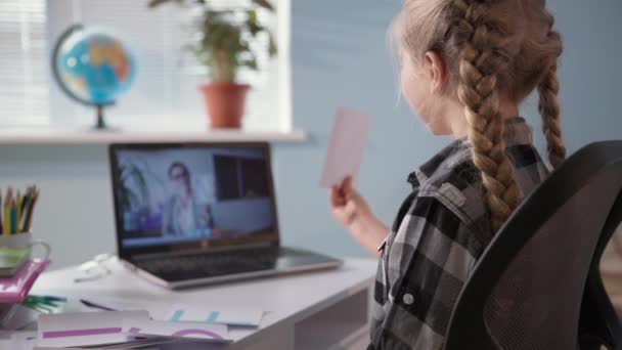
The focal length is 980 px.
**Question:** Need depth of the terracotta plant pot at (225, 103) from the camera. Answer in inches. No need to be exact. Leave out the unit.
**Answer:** 112

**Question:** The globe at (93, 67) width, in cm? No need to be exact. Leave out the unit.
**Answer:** 24

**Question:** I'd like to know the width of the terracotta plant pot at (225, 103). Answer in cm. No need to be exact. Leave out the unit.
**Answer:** 13

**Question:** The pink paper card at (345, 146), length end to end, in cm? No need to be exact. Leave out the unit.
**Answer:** 16

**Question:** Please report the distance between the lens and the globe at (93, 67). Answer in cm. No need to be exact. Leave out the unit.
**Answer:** 273

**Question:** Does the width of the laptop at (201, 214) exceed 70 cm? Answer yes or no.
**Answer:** no

